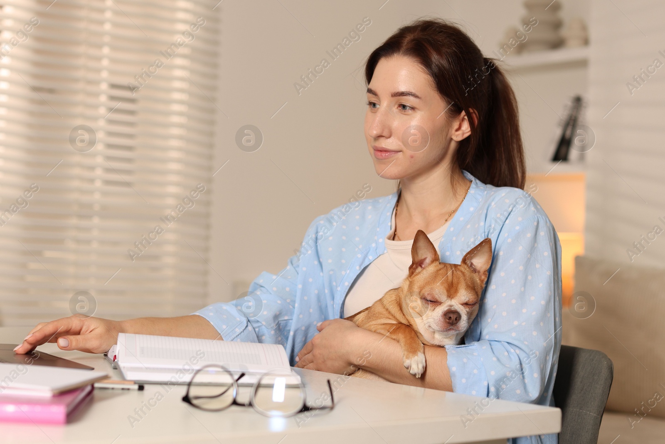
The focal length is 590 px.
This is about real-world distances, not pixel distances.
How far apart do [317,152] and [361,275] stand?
1.85m

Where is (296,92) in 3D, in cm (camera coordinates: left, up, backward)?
(19, 67, -308)

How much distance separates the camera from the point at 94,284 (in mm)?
2500

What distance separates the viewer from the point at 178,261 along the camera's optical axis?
2729 millimetres

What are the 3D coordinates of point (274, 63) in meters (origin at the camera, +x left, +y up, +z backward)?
(0.30, 0.81, -3.00)

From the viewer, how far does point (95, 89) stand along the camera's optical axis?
2533 millimetres

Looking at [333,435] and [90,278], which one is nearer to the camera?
[333,435]

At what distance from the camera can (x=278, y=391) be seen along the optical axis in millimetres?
755

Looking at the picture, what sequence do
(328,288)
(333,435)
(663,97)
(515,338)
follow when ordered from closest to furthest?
(333,435) < (515,338) < (328,288) < (663,97)

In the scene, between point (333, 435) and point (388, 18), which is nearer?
point (333, 435)

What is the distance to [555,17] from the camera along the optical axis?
2.98m

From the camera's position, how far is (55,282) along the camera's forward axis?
2.42 metres

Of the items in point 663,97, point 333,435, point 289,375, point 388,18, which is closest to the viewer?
point 333,435

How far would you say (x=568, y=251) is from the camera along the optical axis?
115 inches

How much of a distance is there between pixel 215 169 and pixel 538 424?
7.51 ft

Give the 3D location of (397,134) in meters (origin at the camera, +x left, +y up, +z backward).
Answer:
(-0.14, 0.20, -1.32)

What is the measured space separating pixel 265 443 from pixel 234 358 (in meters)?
0.30

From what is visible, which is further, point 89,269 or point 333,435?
point 89,269

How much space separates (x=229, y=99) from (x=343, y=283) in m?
1.73

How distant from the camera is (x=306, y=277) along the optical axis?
143 cm

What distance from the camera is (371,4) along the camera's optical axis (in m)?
3.42

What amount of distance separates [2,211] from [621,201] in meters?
2.53

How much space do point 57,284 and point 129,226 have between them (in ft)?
1.22
